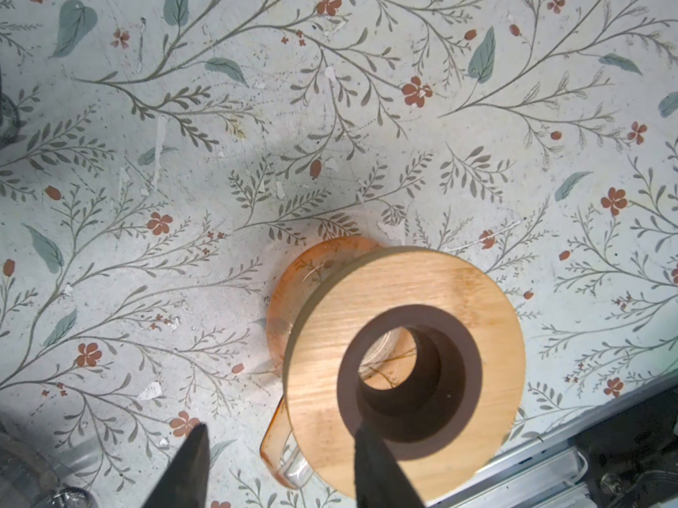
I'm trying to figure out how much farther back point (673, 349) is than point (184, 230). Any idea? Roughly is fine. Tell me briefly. by 111mm
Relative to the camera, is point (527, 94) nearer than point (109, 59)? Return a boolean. False
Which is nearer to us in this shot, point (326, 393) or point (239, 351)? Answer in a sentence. Point (326, 393) sits closer.
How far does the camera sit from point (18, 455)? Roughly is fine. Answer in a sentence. It's roughly 186mm from the lens.
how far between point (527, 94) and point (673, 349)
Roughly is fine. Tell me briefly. Approximately 216mm.
